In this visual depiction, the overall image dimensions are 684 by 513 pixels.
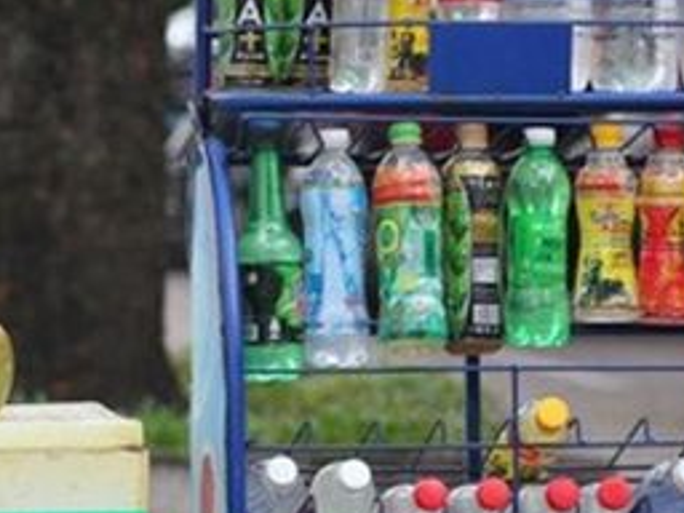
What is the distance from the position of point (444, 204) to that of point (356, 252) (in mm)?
148

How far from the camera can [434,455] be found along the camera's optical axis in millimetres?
9493

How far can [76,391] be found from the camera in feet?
63.5

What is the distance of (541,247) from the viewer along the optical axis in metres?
9.20

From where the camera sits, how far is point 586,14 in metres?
9.34

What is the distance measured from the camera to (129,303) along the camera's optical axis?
19.5 m

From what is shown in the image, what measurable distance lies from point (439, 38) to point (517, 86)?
12cm

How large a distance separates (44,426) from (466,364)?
0.73m

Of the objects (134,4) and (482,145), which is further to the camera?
(134,4)

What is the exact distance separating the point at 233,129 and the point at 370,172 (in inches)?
10.9

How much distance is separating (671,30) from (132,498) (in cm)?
94

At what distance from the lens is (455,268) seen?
365 inches

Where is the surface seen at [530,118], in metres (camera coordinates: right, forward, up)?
(0.25, 9.25, 0.18)

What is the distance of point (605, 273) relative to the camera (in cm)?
927

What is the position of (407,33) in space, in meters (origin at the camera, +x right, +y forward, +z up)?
(0.09, 9.27, 0.29)

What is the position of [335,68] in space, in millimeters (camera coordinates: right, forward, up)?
(-9, 9333, 249)

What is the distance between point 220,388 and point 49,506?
0.27m

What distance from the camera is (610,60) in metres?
9.39

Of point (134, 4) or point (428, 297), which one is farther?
point (134, 4)

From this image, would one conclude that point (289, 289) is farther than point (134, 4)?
No

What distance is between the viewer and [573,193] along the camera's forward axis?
30.6ft
